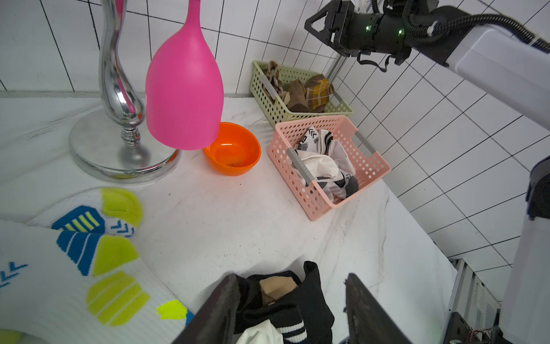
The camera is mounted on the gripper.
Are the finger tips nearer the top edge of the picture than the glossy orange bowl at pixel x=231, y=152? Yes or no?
No.
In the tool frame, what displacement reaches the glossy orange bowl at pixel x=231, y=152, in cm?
In the gripper's own frame, the offset from the fingertips to the glossy orange bowl at pixel x=231, y=152 is 11 cm left, 6 cm down and 32 cm forward.
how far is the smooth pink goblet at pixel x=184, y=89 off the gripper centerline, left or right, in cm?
Taken left-right from the claw, the smooth pink goblet at pixel x=184, y=89 is located 10 cm left.
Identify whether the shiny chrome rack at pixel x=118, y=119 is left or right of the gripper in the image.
In this image, the shiny chrome rack at pixel x=118, y=119 sits on the gripper's left.
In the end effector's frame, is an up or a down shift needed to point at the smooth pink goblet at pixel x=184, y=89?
For pointing at the smooth pink goblet at pixel x=184, y=89, the required vertical shift in the end effector's frame is up.
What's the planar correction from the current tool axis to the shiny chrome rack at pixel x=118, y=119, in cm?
The in-plane displacement from the gripper axis to the shiny chrome rack at pixel x=118, y=119 amounts to 24 cm left and 3 cm up.
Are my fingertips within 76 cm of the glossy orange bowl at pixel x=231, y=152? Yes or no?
yes
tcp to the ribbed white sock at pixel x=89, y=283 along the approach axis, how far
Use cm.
In the gripper's forward direction, the gap from the tips to the ribbed white sock at pixel x=89, y=283 measures 8 cm.
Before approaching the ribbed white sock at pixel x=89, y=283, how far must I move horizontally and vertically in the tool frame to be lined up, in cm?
The in-plane displacement from the gripper axis to the ribbed white sock at pixel x=89, y=283 amounts to 21 cm left and 11 cm down.
